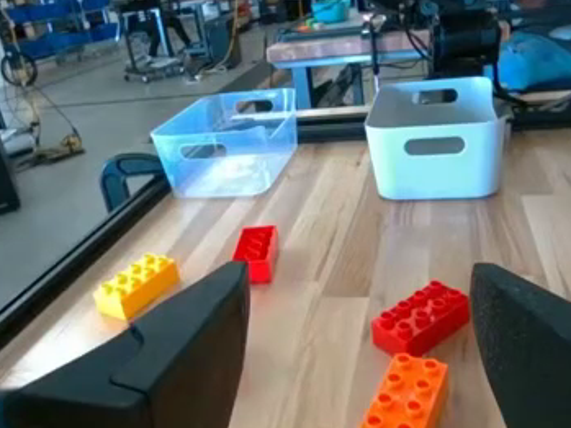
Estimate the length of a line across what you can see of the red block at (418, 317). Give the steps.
Physical size ≈ 3.4 cm
Edges: (406, 299), (436, 344)
Size in the image = √((436 - 406)² + (344 - 299)²) = 54 px
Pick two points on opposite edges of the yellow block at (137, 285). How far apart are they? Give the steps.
Physical size ≈ 6.9 cm
Edges: (99, 311), (173, 263)
Size in the image = √((173 - 99)² + (311 - 263)²) = 88 px
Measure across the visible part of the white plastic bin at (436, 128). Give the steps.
Physical size ≈ 12.9 cm
Edges: (368, 144), (503, 135)
Size in the image = √((503 - 368)² + (144 - 135)²) = 135 px
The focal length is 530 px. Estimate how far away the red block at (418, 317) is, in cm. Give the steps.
Distance = focal length × physical size / size in the image = 530 × 3.4 / 54 = 33.4 cm
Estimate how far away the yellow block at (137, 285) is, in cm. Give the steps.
Distance = focal length × physical size / size in the image = 530 × 6.9 / 88 = 41.6 cm
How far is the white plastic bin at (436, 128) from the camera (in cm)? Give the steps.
Distance = focal length × physical size / size in the image = 530 × 12.9 / 135 = 50.6 cm
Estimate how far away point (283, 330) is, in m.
0.381
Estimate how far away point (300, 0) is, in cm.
478.9
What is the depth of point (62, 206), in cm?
289.7
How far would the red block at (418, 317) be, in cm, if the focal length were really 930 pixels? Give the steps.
Distance = focal length × physical size / size in the image = 930 × 3.4 / 54 = 58.6 cm
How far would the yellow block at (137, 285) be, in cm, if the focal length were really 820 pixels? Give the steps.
Distance = focal length × physical size / size in the image = 820 × 6.9 / 88 = 64.3 cm
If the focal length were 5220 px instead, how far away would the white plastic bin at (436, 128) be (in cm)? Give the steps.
Distance = focal length × physical size / size in the image = 5220 × 12.9 / 135 = 498.8 cm
